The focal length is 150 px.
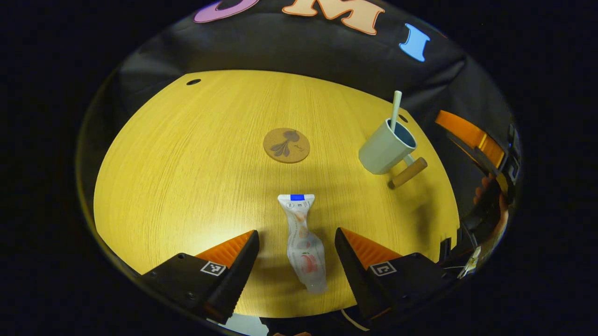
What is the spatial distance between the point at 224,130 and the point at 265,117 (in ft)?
0.251

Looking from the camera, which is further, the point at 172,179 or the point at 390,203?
the point at 390,203

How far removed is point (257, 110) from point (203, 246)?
261 mm

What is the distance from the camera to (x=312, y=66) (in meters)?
0.413

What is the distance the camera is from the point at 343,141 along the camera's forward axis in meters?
0.262

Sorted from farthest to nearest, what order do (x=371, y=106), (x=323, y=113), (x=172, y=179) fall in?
(x=371, y=106) > (x=323, y=113) > (x=172, y=179)

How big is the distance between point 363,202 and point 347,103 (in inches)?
12.27

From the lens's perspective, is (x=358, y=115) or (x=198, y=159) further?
(x=358, y=115)

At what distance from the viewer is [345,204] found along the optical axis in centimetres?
19.8

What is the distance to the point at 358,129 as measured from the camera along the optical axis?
0.975 ft

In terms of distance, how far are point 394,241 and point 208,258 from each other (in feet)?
0.828

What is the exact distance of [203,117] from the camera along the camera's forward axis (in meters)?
0.215

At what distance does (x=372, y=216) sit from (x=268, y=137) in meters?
0.210

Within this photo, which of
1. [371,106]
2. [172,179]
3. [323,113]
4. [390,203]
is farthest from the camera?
[371,106]

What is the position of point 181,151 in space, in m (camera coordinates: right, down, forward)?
(-0.177, -0.034, 0.174)

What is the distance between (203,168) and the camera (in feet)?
0.568

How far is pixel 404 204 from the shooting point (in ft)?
0.745

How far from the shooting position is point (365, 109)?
0.371m

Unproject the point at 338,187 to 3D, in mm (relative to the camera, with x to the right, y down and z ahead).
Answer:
(57, 26, 209)

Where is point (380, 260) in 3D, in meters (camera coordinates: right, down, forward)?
(0.059, 0.072, 0.077)

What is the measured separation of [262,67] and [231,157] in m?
0.428

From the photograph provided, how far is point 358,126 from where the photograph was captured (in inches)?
12.00
